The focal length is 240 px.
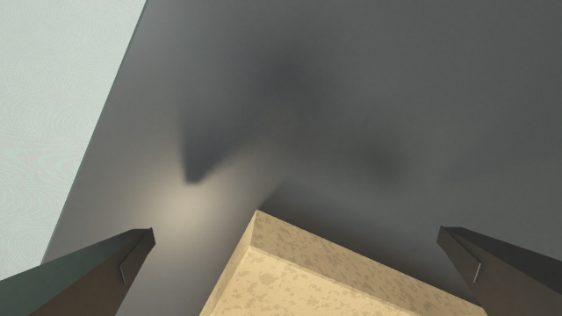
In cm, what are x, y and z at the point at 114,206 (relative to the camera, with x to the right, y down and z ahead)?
(-7.6, 2.2, 10.8)

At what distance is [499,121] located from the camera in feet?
0.308

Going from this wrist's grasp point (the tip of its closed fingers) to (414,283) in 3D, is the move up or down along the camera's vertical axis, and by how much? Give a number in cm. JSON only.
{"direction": "down", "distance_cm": 3.3}

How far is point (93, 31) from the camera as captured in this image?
35.72 inches

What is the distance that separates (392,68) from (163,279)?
0.144 meters

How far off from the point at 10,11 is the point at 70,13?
0.224 m

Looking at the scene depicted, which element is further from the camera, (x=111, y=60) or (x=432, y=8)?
(x=111, y=60)

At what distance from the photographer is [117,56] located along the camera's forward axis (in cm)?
93.7

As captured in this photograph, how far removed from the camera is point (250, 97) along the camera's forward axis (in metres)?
0.092

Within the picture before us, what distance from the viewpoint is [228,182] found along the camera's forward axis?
0.103 m

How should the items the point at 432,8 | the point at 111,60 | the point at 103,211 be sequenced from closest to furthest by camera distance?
the point at 432,8 → the point at 103,211 → the point at 111,60

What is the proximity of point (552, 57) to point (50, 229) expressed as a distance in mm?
1750

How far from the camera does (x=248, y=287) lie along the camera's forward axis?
0.090 m

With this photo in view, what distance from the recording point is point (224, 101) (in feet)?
0.302

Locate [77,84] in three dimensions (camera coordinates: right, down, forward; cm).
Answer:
(-83.9, -30.3, 97.3)

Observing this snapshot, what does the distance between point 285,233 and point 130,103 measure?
0.082m

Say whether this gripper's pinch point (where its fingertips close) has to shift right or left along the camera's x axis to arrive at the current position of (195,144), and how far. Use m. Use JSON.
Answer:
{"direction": "left", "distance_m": 0.041}

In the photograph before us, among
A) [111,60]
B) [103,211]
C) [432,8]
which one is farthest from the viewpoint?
[111,60]

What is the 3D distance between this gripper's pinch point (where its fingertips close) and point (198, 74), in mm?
70

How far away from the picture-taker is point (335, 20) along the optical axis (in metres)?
0.083

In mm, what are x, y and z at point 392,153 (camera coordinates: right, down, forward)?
(47, -2, 99)

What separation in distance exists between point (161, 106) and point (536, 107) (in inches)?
5.80

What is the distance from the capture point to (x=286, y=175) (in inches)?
4.02

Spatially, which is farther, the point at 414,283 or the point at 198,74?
the point at 414,283

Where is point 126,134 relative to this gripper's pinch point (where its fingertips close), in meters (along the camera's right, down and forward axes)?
(-0.069, -0.038, 0.010)

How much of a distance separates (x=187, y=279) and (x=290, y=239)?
0.210ft

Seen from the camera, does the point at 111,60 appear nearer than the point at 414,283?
No
